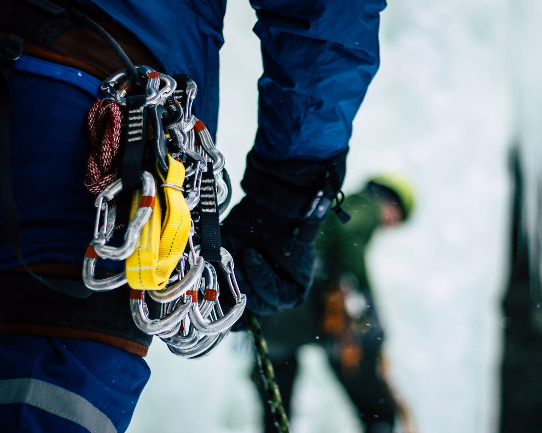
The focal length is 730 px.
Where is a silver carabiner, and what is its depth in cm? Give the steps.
Pixel: (234, 309)
Opposite edges: (213, 334), (229, 253)
Apparent span = sqrt((229 - 213)**2 + (334 - 253)**2) = 83 px
True span ~ 9.1 cm
Distance from the camera = focal length * true span / apparent span = 730 * 9.1 / 83 = 80.0 cm
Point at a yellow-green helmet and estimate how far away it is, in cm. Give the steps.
Pixel: (396, 189)
Opposite edges: (377, 175), (413, 204)
Apparent span = sqrt((413 - 377)**2 + (204 - 175)**2) = 46 px
True span ~ 20.5 cm
Distance from the camera = focal length * true span / apparent span = 730 * 20.5 / 46 = 325.3 cm
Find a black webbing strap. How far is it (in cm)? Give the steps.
Pixel: (209, 217)
Opposite edges: (207, 163), (211, 261)
Apparent span = sqrt((211 - 207)**2 + (261 - 163)**2) = 98 px
True span ~ 10.8 cm
Distance from the camera = focal length * true span / apparent span = 730 * 10.8 / 98 = 80.4 cm
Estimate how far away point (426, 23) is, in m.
3.305
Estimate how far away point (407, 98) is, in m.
3.298
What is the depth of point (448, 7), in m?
3.420
